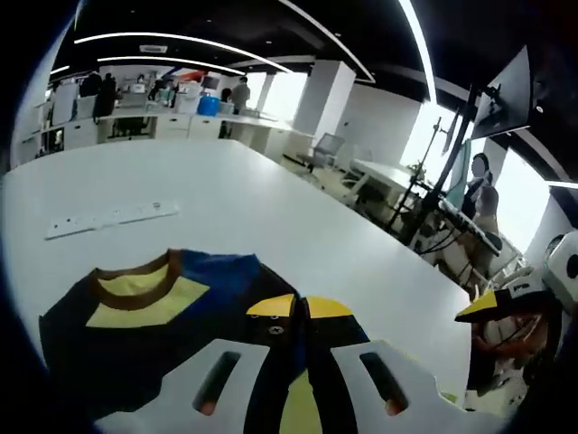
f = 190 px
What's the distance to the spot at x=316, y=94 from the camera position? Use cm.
368.9 centimetres or so.
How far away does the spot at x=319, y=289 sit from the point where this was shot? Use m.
Depth: 0.250 metres.
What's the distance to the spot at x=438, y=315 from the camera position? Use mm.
It's 250 millimetres away.
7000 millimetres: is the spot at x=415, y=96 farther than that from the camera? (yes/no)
No
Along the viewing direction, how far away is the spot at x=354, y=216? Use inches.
I'd say 20.6 inches.
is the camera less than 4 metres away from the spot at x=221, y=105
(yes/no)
Yes
